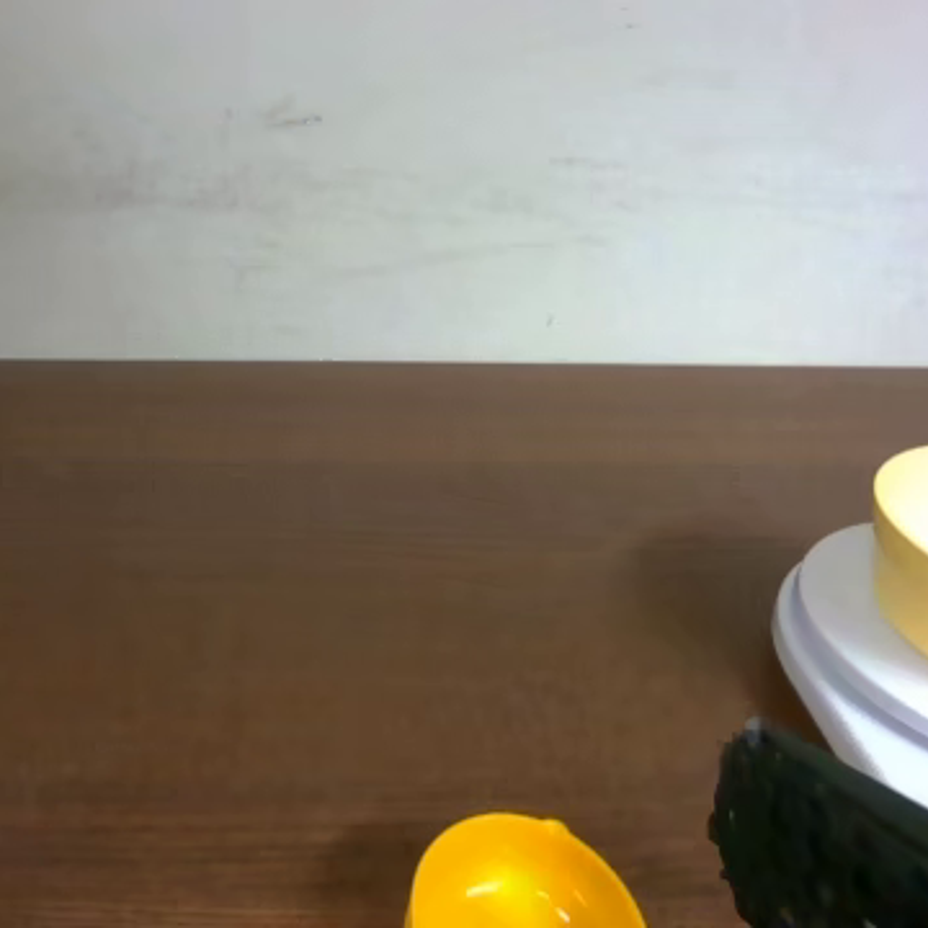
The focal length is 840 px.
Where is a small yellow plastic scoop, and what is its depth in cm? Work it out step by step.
Pixel: (511, 875)
Edges: (416, 871), (612, 871)
Apparent size = 612 - 416 = 196 px
Real size ≈ 5.7 cm
Depth = focal length * real size / apparent size = 840 * 5.7 / 196 = 24.4 cm
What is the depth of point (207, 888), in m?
0.266
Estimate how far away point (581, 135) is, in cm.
55.1
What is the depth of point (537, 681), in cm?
34.5
